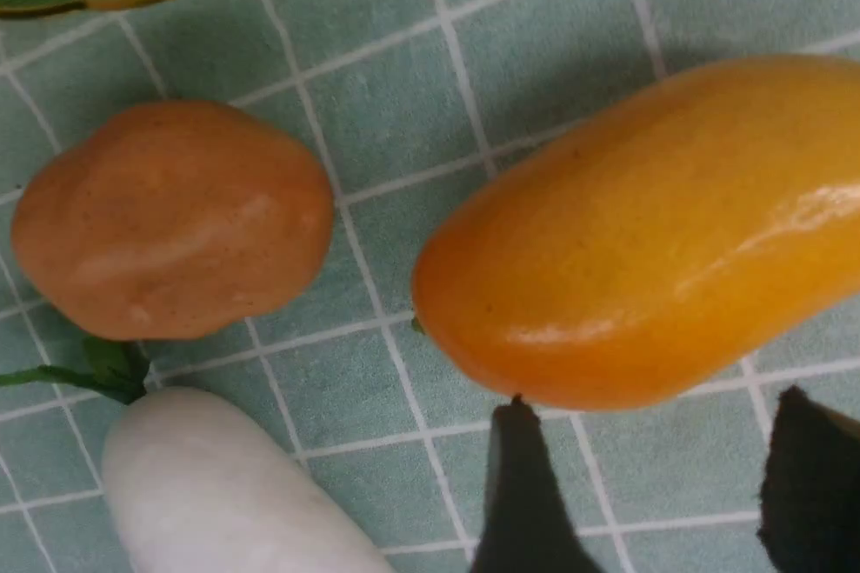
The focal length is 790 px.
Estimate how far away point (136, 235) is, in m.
0.201
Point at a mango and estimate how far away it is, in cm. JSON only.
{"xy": [683, 228], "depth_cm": 15.6}
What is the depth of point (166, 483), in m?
0.239
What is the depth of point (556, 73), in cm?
20.9
